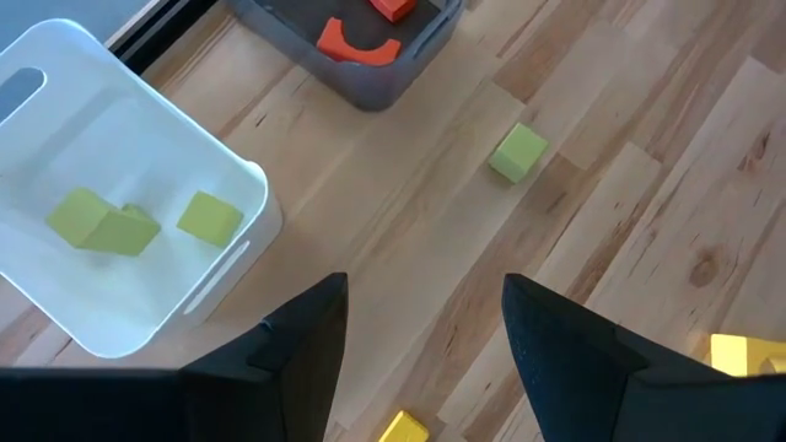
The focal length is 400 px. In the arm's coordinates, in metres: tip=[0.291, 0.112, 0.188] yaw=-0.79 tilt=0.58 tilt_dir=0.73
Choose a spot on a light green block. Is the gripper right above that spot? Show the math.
Light green block: at (211, 219)
Where the gripper would land: (401, 309)
Offset right in the picture ~ -0.137 m
Offset up in the picture ~ 0.062 m
Picture right, in the arm's axes = (cos(yaw), sin(yaw)) = (cos(-0.79), sin(-0.79)) = (0.704, -0.710)
Picture up, in the arm's axes = (-sin(yaw), cos(yaw)) = (0.710, 0.704)
Move = offset right * picture right + offset up * picture up = -0.137 * (0.704, -0.710) + 0.062 * (0.710, 0.704) = (-0.052, 0.141) m
Target = tip + move = (0.291, 0.112) + (-0.052, 0.141) = (0.239, 0.253) m
Length of the move = sqrt((-0.052)**2 + 0.141**2) = 0.150 m
Lined up (within 0.02 m)? 0.150 >= 0.02, so no
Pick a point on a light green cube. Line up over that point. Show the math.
Light green cube: at (520, 151)
Where the gripper would land: (401, 309)
Offset right in the picture ~ 0.091 m
Offset up in the picture ~ 0.119 m
Picture right, in the arm's axes = (cos(yaw), sin(yaw)) = (cos(-0.79), sin(-0.79)) = (0.704, -0.710)
Picture up, in the arm's axes = (-sin(yaw), cos(yaw)) = (0.710, 0.704)
Move = offset right * picture right + offset up * picture up = 0.091 * (0.704, -0.710) + 0.119 * (0.710, 0.704) = (0.149, 0.019) m
Target = tip + move = (0.291, 0.112) + (0.149, 0.019) = (0.440, 0.131) m
Length of the move = sqrt(0.149**2 + 0.019**2) = 0.150 m
Already lined up (within 0.02 m)? 0.150 >= 0.02, so no
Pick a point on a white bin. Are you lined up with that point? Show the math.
White bin: at (96, 135)
Where the gripper would land: (401, 309)
Offset right in the picture ~ -0.246 m
Offset up in the picture ~ 0.135 m
Picture right, in the arm's axes = (cos(yaw), sin(yaw)) = (cos(-0.79), sin(-0.79)) = (0.704, -0.710)
Picture up, in the arm's axes = (-sin(yaw), cos(yaw)) = (0.710, 0.704)
Move = offset right * picture right + offset up * picture up = -0.246 * (0.704, -0.710) + 0.135 * (0.710, 0.704) = (-0.077, 0.270) m
Target = tip + move = (0.291, 0.112) + (-0.077, 0.270) = (0.214, 0.382) m
Length of the move = sqrt((-0.077)**2 + 0.270**2) = 0.281 m
Lined up (within 0.02 m)? 0.281 >= 0.02, so no
